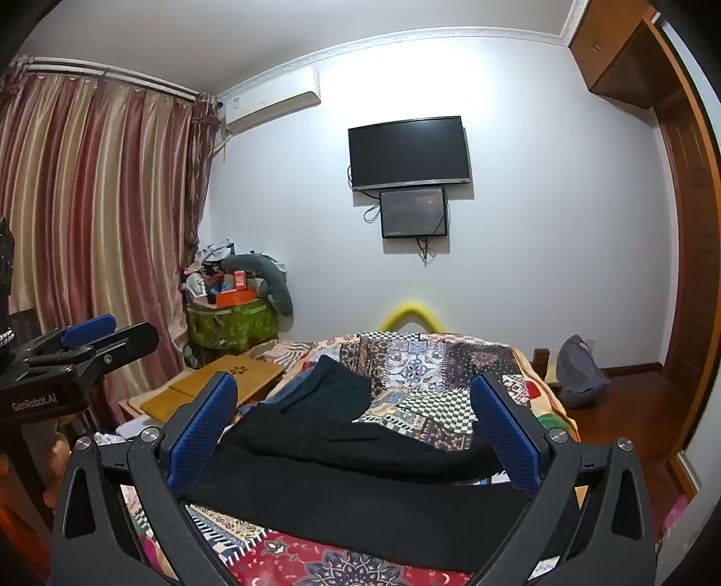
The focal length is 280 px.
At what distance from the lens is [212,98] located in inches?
71.98

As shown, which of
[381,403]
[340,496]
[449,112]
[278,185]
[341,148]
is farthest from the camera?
[278,185]

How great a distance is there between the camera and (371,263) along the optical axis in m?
1.793

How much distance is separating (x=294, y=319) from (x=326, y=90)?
5.788ft

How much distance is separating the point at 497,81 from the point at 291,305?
2.172 m

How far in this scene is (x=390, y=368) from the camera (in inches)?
35.82

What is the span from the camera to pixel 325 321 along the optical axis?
198.3 centimetres

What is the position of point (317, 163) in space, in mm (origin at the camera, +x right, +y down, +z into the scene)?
(-246, -946, 1773)

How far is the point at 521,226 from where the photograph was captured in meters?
1.422

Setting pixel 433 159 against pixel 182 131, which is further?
pixel 182 131

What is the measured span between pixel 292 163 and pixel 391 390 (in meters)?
1.728

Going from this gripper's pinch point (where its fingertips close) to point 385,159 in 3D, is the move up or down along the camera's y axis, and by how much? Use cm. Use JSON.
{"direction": "up", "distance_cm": 89.1}

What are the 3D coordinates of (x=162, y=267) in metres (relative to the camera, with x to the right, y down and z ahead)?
(-1.373, -0.228, 1.679)

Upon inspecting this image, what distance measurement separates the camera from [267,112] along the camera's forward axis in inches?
69.20

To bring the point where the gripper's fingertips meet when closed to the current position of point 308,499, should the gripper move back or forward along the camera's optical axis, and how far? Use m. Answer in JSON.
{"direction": "forward", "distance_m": 0.186}

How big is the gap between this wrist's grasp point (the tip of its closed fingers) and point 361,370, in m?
0.824

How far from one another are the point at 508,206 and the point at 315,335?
5.218 ft

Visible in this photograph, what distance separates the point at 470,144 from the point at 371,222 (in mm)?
820

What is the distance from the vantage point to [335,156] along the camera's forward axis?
1720 millimetres

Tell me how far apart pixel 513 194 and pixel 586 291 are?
804mm

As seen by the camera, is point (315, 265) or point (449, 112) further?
point (315, 265)

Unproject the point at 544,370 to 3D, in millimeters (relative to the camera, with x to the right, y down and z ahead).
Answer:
(807, 300, 945)

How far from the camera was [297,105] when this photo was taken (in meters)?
1.704

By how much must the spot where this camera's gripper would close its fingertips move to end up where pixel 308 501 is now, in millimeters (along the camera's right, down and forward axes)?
(-63, 244, 181)

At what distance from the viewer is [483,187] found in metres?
1.453

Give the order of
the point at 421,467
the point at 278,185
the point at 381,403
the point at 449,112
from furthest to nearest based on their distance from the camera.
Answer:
1. the point at 278,185
2. the point at 449,112
3. the point at 381,403
4. the point at 421,467
